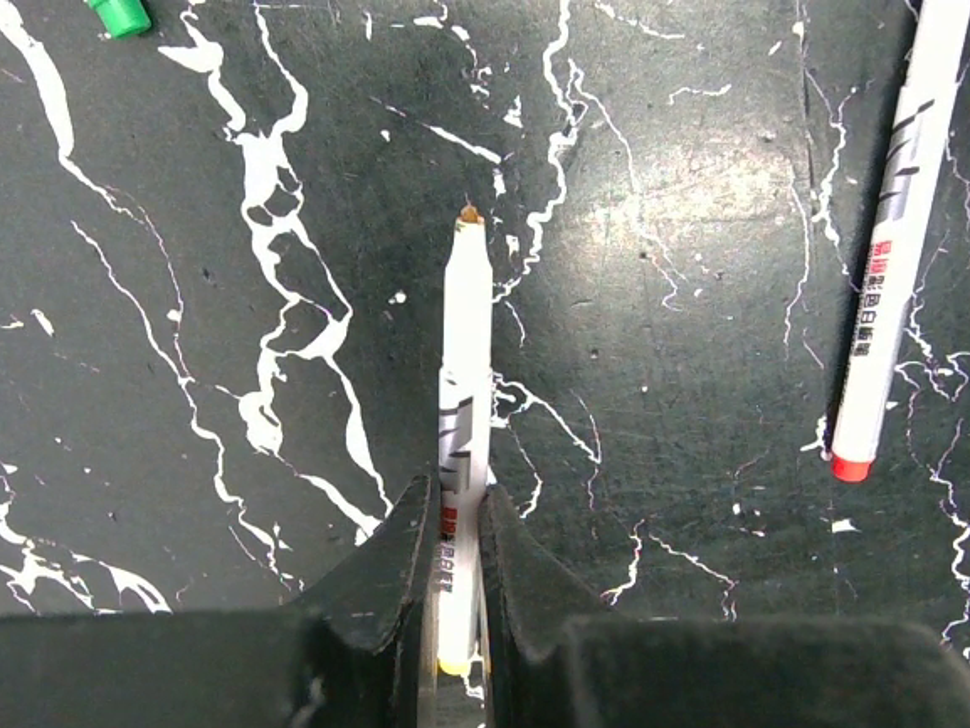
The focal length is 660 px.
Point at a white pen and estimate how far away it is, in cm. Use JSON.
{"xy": [927, 96], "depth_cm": 13.4}
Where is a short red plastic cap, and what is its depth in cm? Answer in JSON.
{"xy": [848, 471], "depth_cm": 18.0}
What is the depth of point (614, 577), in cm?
21.5
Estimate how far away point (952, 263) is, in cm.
15.9
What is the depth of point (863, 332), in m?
0.161
